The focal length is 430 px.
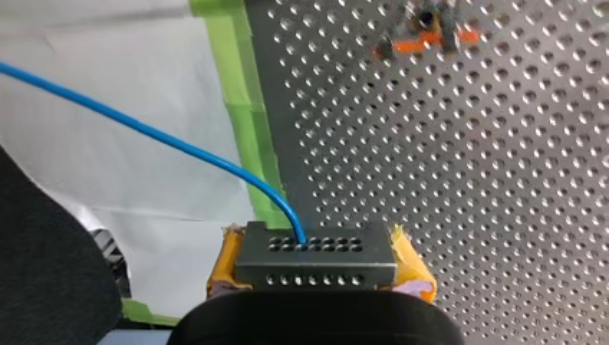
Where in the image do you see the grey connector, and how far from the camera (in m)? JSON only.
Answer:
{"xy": [316, 265], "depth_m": 0.110}

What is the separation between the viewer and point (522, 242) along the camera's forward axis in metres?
0.407

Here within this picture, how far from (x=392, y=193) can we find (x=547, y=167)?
13.2 centimetres

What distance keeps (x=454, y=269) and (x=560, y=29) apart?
247 millimetres

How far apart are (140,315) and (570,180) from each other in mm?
645

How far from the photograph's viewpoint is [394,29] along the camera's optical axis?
331mm

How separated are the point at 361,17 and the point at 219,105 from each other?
0.537 ft

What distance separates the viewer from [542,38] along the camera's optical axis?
305 mm

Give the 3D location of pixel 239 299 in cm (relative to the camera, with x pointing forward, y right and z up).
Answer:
(8.4, -1.3, -2.2)

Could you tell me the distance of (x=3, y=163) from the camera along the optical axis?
1.909 ft

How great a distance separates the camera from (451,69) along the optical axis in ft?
1.099

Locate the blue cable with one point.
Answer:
[145, 130]

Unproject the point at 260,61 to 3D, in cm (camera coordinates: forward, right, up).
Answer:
(37.8, -4.0, 10.8)

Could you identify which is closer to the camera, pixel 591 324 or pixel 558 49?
pixel 558 49

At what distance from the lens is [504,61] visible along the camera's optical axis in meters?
0.320

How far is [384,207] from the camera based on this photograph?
1.412 feet

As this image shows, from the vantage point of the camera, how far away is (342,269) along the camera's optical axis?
0.111 metres

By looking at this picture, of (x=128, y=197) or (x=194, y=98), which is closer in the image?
(x=194, y=98)

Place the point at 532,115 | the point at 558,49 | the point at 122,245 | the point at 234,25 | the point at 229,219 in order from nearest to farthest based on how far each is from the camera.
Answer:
the point at 558,49
the point at 532,115
the point at 234,25
the point at 229,219
the point at 122,245
